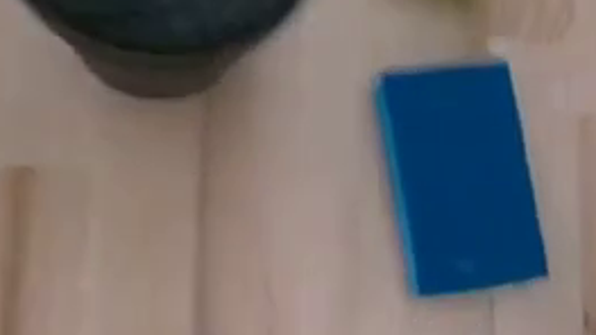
Query: Stitching this image onto the left end of a panorama, would the blue rectangular sponge sit nearer the stitch line than the far edge?
Result: yes
Query: Would a gripper entering from the left border of the photo reach the blue rectangular sponge sooner than one entering from the right border?
Result: no
